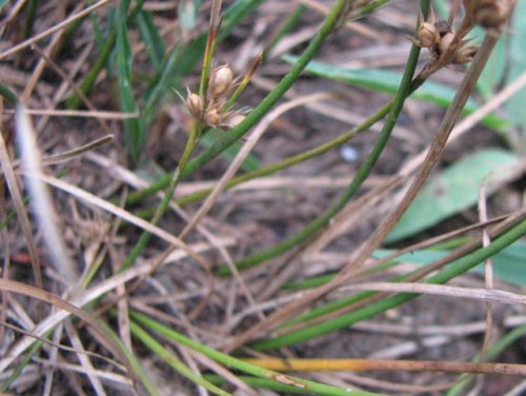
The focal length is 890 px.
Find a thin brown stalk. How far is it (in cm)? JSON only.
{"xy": [43, 198], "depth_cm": 10.5}
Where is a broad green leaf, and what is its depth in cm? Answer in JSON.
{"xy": [392, 84], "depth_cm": 13.6}
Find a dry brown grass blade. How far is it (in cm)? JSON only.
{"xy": [397, 210], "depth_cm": 11.0}
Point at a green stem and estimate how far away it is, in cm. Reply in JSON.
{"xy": [350, 187], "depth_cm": 11.3}
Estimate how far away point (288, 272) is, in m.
0.14
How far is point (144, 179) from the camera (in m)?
0.14
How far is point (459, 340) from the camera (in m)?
0.14
